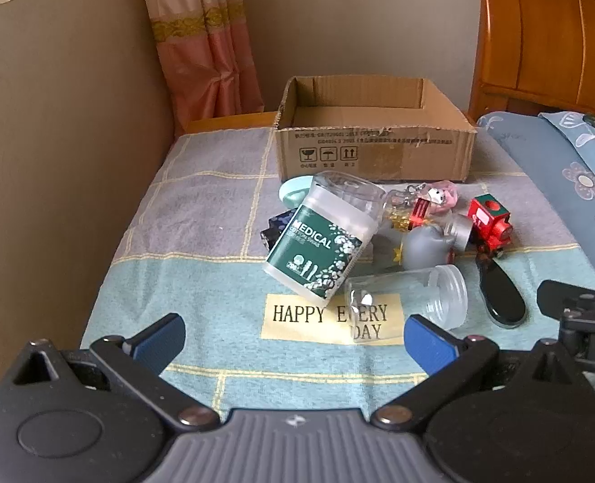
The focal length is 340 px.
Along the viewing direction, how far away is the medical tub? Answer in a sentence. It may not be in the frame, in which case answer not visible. I'd say 266 mm.
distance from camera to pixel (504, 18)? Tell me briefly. Depth: 651 mm.
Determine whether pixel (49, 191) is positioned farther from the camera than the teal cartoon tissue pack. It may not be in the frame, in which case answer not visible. not visible
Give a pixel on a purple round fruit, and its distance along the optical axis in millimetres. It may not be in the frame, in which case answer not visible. not visible
